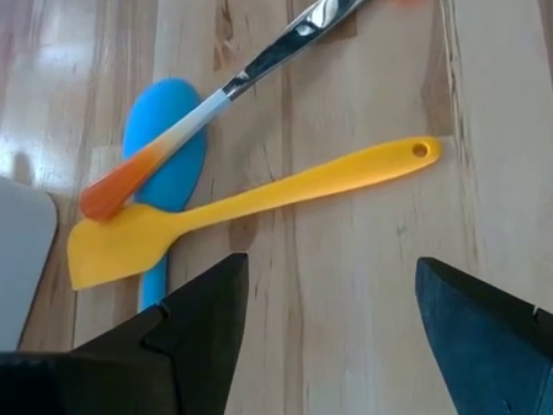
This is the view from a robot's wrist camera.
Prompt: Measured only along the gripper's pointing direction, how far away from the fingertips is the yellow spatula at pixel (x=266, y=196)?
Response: about 0.097 metres

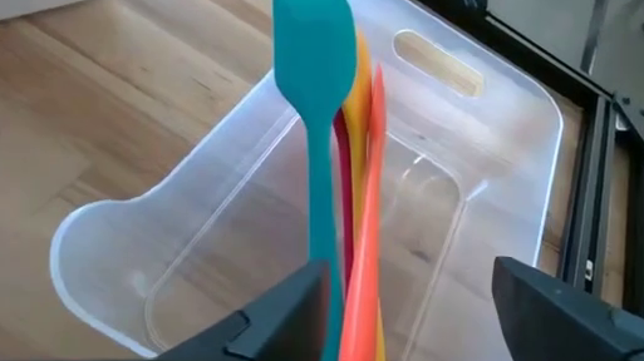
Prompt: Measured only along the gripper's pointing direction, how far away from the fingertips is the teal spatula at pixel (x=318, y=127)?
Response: about 0.084 metres

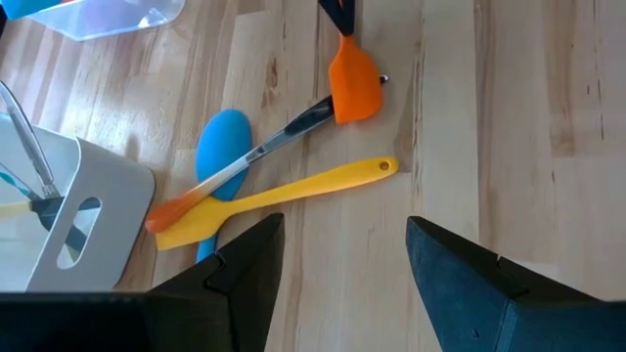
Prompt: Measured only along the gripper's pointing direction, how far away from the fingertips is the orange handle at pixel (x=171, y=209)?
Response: about 0.140 metres

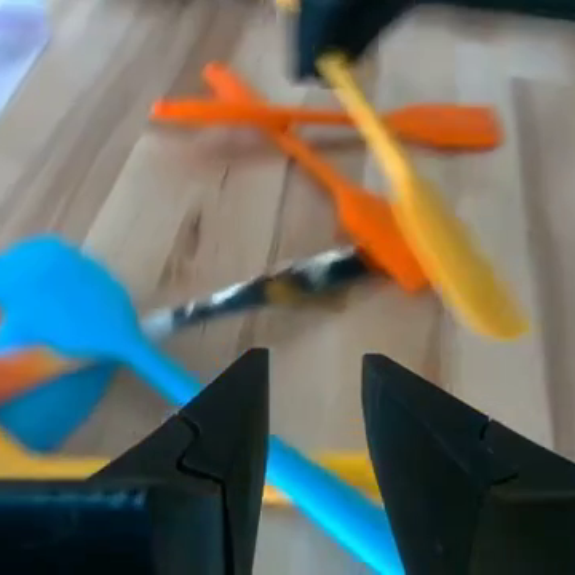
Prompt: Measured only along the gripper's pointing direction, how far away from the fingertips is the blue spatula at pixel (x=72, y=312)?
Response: about 0.087 metres

